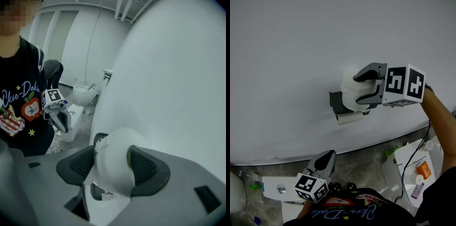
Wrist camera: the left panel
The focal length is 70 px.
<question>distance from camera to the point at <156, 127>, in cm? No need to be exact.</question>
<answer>I'd say 11 cm.</answer>
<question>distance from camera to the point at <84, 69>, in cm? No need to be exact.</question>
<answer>I'd say 148 cm.</answer>
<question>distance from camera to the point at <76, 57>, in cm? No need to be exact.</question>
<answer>I'd say 129 cm.</answer>
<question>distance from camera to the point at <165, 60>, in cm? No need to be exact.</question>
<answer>I'd say 11 cm.</answer>
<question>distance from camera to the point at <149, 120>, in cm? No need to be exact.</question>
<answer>I'd say 13 cm.</answer>
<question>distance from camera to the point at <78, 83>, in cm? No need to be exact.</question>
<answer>I'd say 169 cm.</answer>
